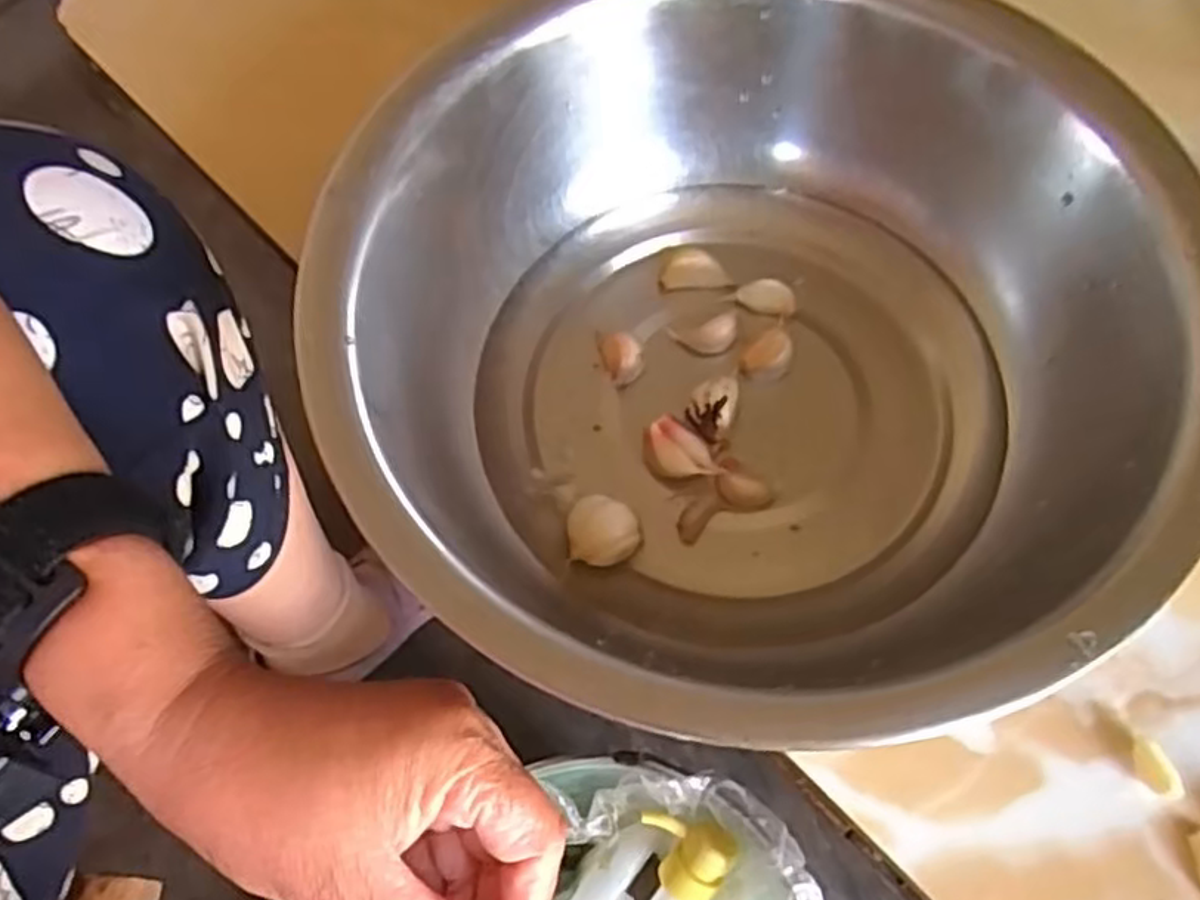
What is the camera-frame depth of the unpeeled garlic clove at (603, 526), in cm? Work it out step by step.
Opposite edges: (565, 531), (641, 531)
Physical size across the view ≈ 2.8 cm
Size in the image = 641 - 565 = 76 px
Focal length ≈ 900 px
Depth = focal length · physical size / size in the image = 900 · 2.8 / 76 = 33.2 cm
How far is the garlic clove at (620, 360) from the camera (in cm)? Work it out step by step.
Opposite edges: (620, 332), (620, 387)
Physical size across the view ≈ 2.2 cm
Size in the image = 387 - 332 = 55 px
Depth = focal length · physical size / size in the image = 900 · 2.2 / 55 = 36.0 cm
